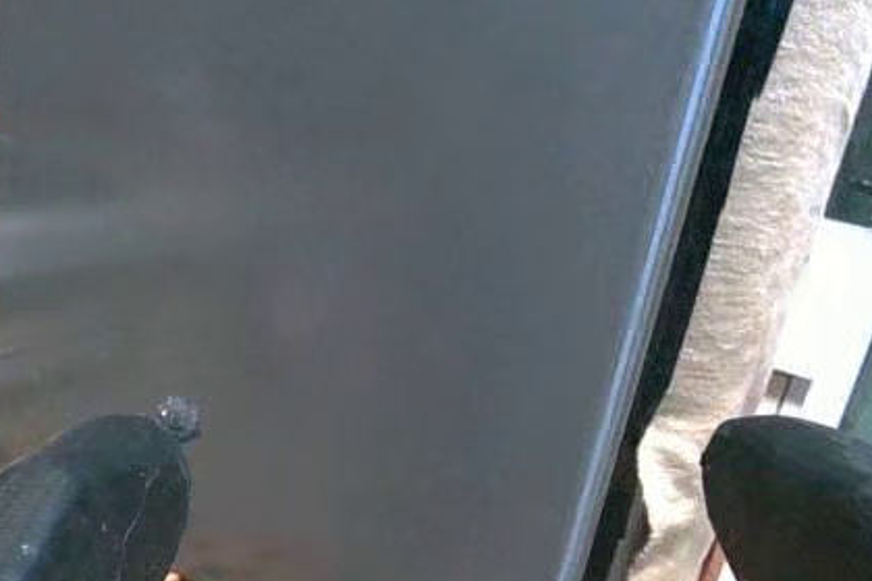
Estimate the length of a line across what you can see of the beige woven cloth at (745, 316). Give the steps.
True size ≈ 3.3 cm
Endpoints: (697, 300), (780, 328)
Size in pixels = √((780 − 697)² + (328 − 300)²) = 88 px
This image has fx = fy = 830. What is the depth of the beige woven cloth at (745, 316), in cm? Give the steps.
Depth = focal length × true size / size in pixels = 830 × 3.3 / 88 = 31.1 cm
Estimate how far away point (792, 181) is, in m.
0.304
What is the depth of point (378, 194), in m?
0.378
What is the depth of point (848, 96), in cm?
29.7
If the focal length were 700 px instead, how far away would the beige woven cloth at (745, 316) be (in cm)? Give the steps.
Depth = focal length × true size / size in pixels = 700 × 3.3 / 88 = 26.2 cm
